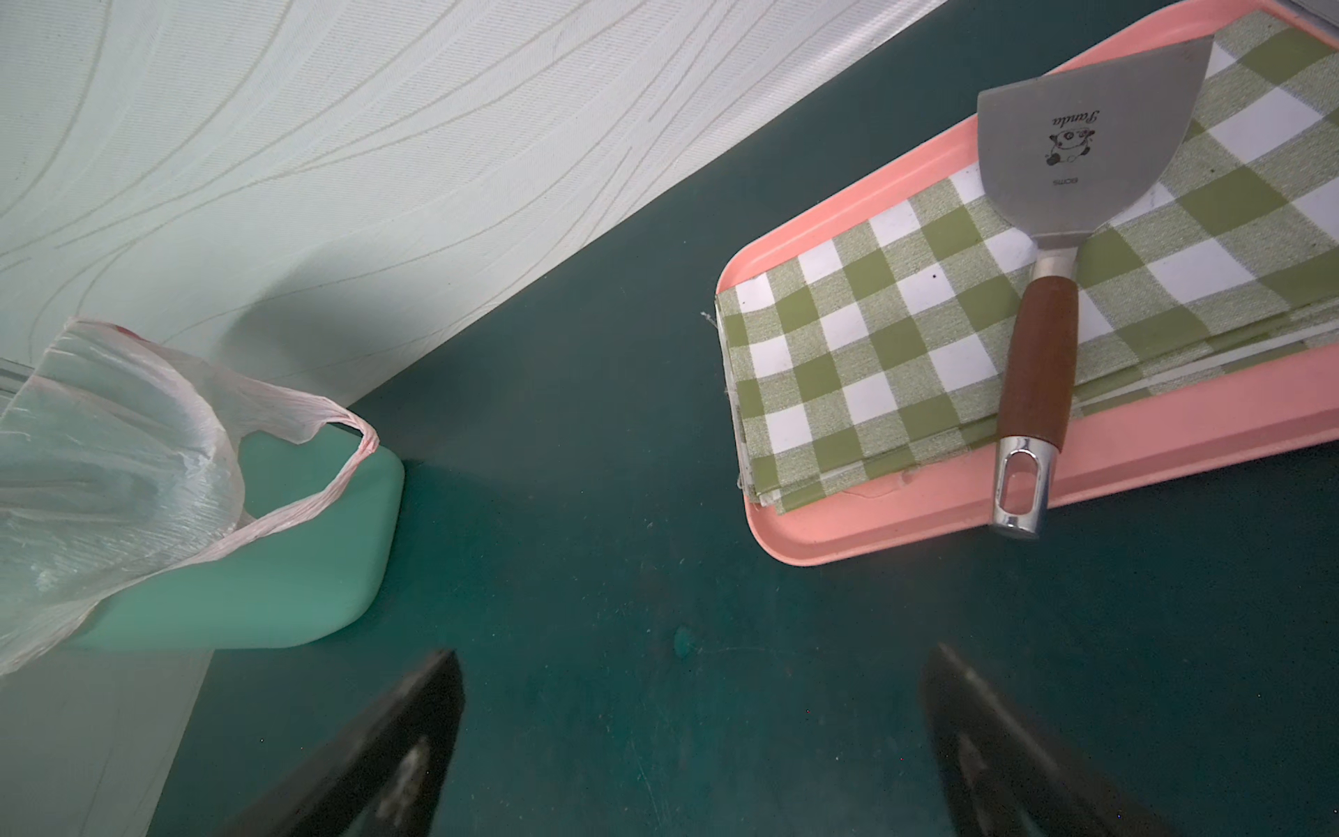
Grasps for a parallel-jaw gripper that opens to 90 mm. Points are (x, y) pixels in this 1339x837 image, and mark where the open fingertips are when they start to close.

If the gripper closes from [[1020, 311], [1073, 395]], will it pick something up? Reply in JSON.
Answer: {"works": false, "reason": "too_narrow"}

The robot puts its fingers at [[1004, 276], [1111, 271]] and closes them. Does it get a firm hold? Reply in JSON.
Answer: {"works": false, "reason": "off_balance"}

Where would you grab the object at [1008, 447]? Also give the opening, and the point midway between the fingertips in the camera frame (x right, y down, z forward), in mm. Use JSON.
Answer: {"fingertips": [[980, 379], [1110, 384]], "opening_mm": 47, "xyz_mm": [159, -11, 211]}

